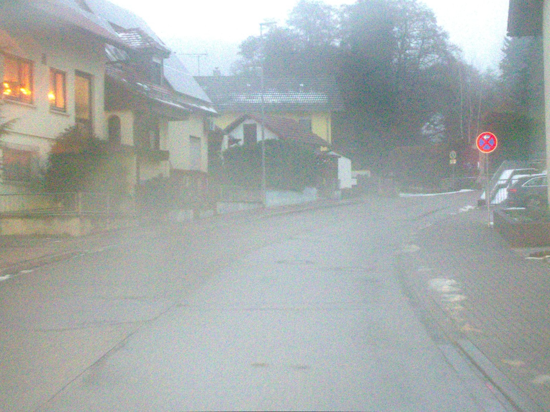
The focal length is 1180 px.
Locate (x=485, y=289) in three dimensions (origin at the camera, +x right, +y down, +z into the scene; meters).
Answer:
(2.90, 1.15, 16.22)

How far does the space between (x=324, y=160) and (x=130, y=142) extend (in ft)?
72.9

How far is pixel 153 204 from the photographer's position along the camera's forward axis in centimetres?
3995

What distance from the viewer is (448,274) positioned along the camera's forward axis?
765 inches

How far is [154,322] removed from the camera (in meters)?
13.2

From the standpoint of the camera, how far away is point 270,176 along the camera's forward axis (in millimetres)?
51640

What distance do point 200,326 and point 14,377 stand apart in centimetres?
364

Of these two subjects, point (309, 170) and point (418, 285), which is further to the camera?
point (309, 170)

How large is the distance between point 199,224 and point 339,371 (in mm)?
31136

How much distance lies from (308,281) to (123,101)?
2207cm

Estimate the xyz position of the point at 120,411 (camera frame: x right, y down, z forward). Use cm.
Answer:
(-105, 139, 801)

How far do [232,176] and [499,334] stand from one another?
40113 mm

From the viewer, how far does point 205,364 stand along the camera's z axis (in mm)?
10400

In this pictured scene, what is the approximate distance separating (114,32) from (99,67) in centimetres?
125

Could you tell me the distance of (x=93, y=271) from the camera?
20424 mm

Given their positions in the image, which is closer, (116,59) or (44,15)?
(44,15)

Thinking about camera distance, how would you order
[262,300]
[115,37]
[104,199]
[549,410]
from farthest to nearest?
1. [115,37]
2. [104,199]
3. [262,300]
4. [549,410]

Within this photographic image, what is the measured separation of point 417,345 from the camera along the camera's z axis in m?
11.6

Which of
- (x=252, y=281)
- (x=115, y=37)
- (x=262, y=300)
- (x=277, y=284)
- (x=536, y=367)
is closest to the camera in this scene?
(x=536, y=367)

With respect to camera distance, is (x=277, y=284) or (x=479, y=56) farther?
(x=479, y=56)

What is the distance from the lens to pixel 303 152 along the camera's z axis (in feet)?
181

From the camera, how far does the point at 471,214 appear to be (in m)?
34.1

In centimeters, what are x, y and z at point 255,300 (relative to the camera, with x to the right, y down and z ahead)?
(-27, 126, 1574)
